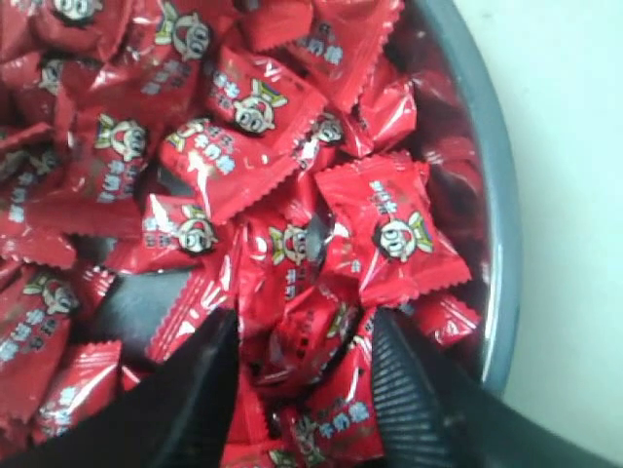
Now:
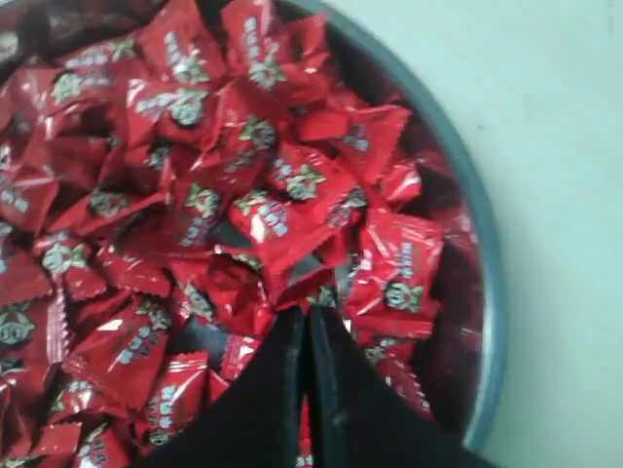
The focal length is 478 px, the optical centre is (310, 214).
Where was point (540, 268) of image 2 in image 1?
[572, 202]
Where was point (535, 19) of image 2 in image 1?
out of view
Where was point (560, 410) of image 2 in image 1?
[600, 377]
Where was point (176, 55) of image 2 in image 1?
out of view
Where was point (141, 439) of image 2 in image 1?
hidden
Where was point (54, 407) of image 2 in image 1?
out of view
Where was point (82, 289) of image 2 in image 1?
out of view
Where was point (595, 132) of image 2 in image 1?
out of view
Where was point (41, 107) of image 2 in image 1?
out of view
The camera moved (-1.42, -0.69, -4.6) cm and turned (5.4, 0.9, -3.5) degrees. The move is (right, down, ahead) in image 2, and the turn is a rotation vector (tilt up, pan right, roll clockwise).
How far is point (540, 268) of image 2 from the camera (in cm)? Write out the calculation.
Match in image 1: (572, 202)
Lens distortion: small
Corrected for the turn = (572, 202) rotated by (-5.4, -0.9, 3.5) degrees = (562, 263)
Shift in x = 562 - 540 = 22 px
Pixels from centre = 562 - 310 = 252 px
Depth = (focal length * move right - pixels from centre * move ahead) / shift = (478 * (-1.42) - 252 * (-4.6)) / 22 = (-678.76 - (-1159.2)) / 22 = 480.44 / 22 = 21.8 cm
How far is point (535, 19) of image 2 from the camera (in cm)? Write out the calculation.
Match in image 1: out of view, so can't triangulate
Depth by eye ~ 23.2 cm
